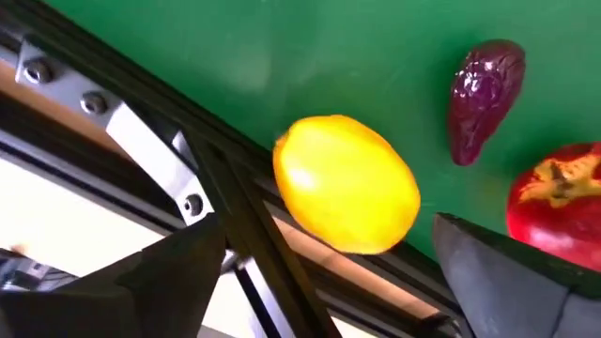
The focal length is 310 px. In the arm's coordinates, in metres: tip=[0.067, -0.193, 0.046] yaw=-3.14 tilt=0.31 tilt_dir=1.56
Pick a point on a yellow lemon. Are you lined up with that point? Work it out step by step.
Yellow lemon: pixel (346, 182)
Going straight down, the gripper lands at: (329, 202)
Gap right in the picture ≈ 0.007 m
Gap up in the picture ≈ 0.007 m
Picture right, in the arm's axes = (cos(yaw), sin(yaw)) = (cos(-3.14), sin(-3.14)) = (-1.000, -0.002)
Picture up, in the arm's axes = (-sin(yaw), cos(yaw)) = (0.002, -1.000)
Move = gap right · picture right + gap up · picture up = 0.007 · (-1.000, -0.002) + 0.007 · (0.002, -1.000) = (-0.007, -0.007) m
Goal = tip + move = (0.067, -0.193) + (-0.007, -0.007) = (0.060, -0.200) m
Distance to move = √((-0.007)² + (-0.007)²) = 0.010 m
Lined up (within 0.02 m)? 0.010 < 0.02, so yes
